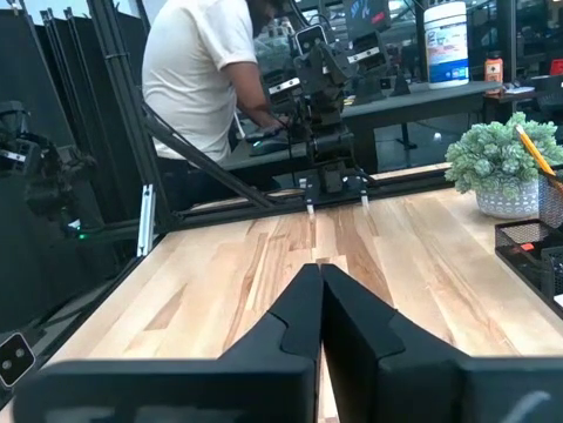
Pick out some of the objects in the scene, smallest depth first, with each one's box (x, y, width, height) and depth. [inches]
- white wipes canister: [425, 1, 44, 87]; 39.8 in
- orange bottle: [484, 53, 19, 41]; 91.6 in

